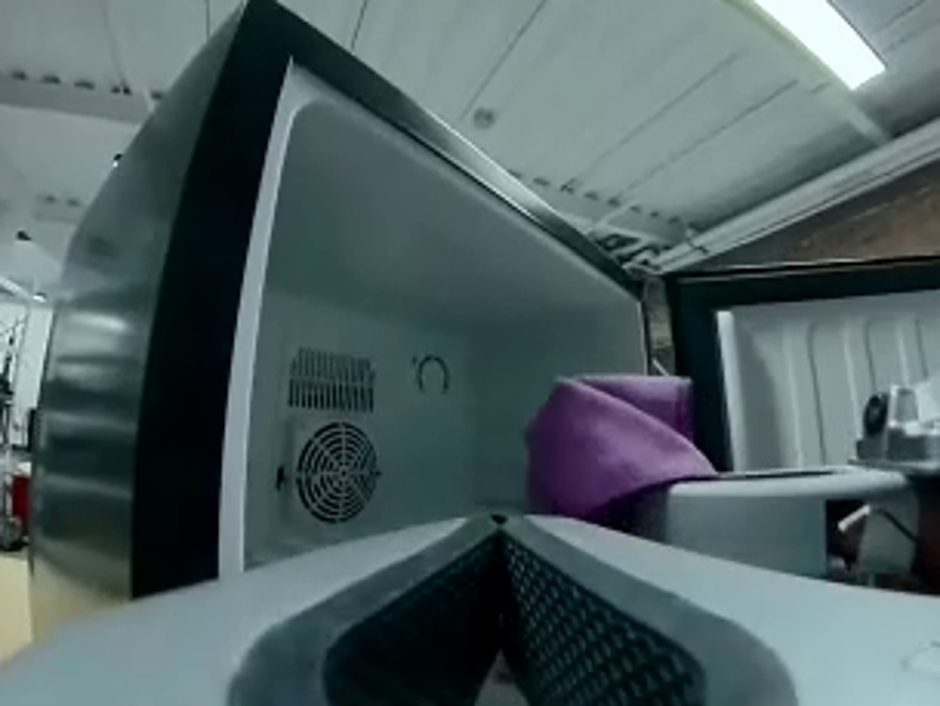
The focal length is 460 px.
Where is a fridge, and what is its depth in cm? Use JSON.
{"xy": [282, 411], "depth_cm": 33.8}
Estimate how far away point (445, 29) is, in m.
1.964
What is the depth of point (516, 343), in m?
0.485
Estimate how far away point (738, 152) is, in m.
2.778
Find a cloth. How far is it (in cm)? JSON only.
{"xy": [611, 439], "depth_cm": 17.9}
